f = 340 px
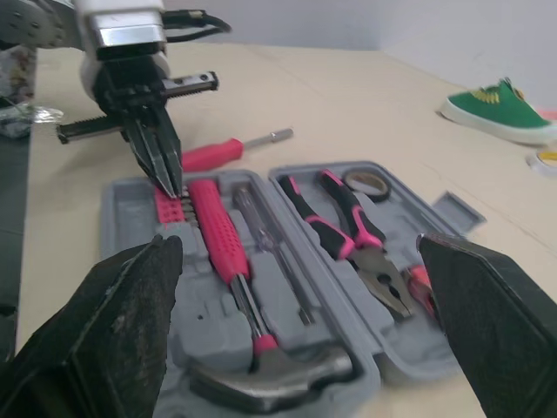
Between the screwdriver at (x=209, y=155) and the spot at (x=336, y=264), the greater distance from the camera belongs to the screwdriver at (x=209, y=155).
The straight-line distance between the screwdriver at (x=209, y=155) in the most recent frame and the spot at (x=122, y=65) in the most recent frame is 9.9 cm.
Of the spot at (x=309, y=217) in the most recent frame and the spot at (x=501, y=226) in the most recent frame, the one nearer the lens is the spot at (x=309, y=217) in the most recent frame.
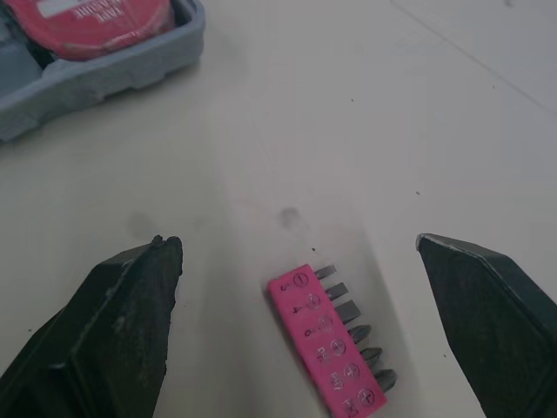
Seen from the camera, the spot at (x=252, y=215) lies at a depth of 12.4 cm.
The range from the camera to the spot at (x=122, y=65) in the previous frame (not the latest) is 22.9 cm.
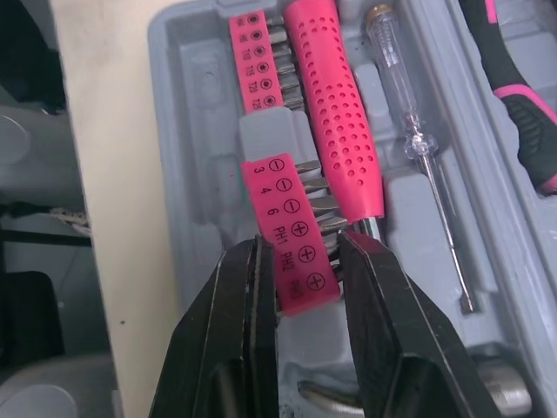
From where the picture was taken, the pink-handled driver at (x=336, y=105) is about 13.1 cm away.
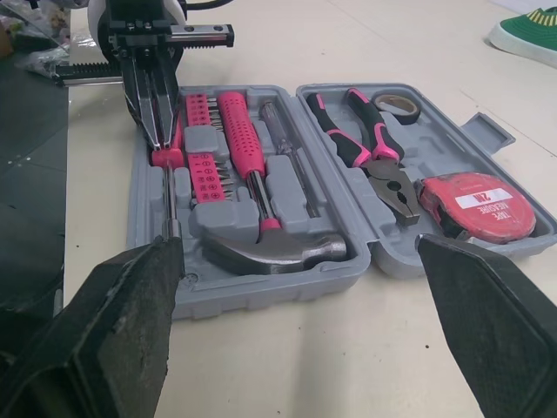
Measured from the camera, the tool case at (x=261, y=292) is 15.2 cm away.
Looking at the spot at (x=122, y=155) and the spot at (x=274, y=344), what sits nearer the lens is the spot at (x=274, y=344).
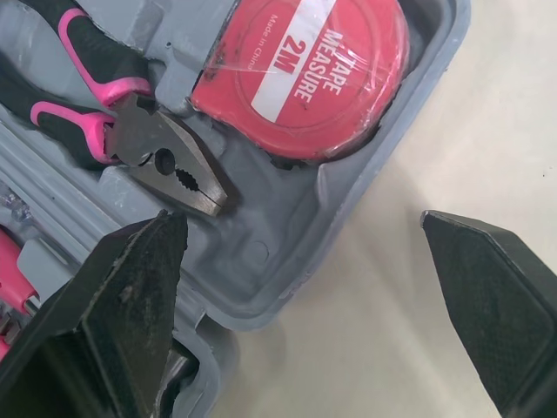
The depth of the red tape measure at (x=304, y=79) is 8.6 cm.
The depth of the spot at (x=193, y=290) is 10.9 cm.
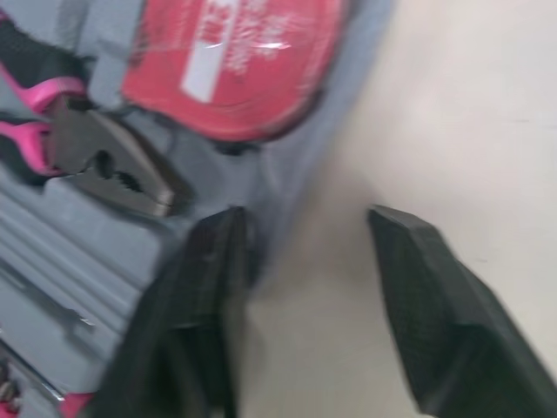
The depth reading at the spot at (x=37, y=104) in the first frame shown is 38.3 cm.
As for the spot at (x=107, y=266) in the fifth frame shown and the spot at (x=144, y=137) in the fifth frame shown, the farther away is the spot at (x=144, y=137) in the fifth frame shown.
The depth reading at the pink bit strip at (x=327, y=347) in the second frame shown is 10.2 cm.
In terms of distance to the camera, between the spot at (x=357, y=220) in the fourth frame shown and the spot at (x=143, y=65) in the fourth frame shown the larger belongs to the spot at (x=143, y=65) in the fourth frame shown.
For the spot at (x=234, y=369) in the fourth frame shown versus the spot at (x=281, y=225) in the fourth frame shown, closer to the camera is the spot at (x=234, y=369) in the fourth frame shown.
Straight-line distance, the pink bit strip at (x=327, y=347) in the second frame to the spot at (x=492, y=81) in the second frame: 15.6 cm.
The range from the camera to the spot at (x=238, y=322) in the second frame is 10.6 cm.
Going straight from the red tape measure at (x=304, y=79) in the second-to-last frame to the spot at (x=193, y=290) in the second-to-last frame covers 7.1 cm.
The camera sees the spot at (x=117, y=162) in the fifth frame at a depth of 11.8 cm.
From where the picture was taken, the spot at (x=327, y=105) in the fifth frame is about 8.6 cm away.
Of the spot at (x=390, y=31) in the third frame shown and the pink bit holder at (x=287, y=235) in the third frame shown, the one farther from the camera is the spot at (x=390, y=31) in the third frame shown.
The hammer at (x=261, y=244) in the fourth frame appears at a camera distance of 17.2 cm.
